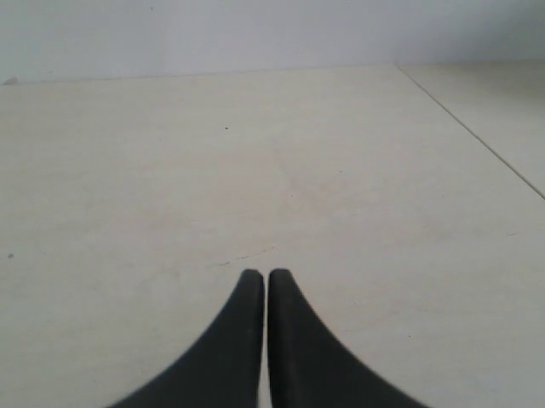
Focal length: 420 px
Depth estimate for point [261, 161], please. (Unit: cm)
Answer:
46.1
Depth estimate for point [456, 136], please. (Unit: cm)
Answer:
51.9
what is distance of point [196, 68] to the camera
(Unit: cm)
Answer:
64.2
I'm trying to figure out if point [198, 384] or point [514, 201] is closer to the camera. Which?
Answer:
point [198, 384]
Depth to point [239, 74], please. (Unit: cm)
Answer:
66.1
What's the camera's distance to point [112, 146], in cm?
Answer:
47.8
